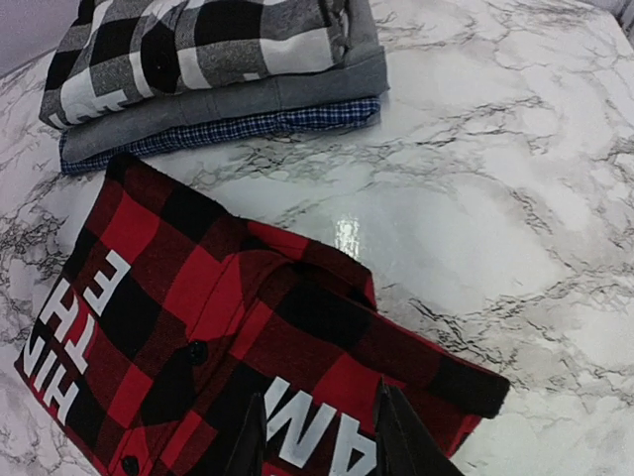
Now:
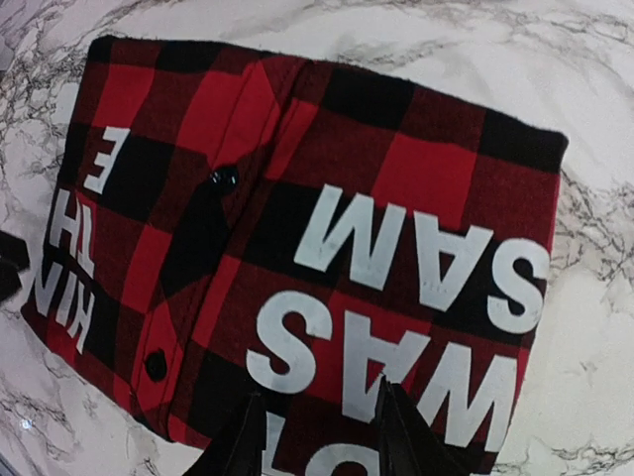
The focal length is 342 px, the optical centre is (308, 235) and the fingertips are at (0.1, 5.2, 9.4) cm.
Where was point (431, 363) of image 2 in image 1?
out of view
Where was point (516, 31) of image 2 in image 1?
[378, 168]
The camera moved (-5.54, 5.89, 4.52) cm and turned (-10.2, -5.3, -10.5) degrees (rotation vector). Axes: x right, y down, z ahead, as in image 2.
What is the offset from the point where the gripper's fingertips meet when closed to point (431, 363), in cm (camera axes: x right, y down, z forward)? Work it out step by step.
Match in image 1: out of view, so can't triangulate
Depth ≈ 11.1 cm
Right of the camera ≈ 4.4 cm
Down from the camera ≈ 4.6 cm
Offset = (right, down, depth) - fingertips = (4.4, 4.6, 11.1) - (0.1, 5.2, 9.4) = (4.3, -0.6, 1.7) cm
If I closed now, would that point be between the fingertips? no
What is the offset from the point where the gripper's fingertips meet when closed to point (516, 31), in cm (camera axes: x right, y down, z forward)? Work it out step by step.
Match in image 1: (378, 168)
Lens distortion: too large to triangulate
Depth ≈ 16.4 cm
Right of the camera ≈ 13.3 cm
Down from the camera ≈ -13.1 cm
Offset = (right, down, depth) - fingertips = (13.3, -13.1, 16.4) - (0.1, 5.2, 9.4) = (13.2, -18.3, 7.0) cm
If I closed now, would that point be between the fingertips? no
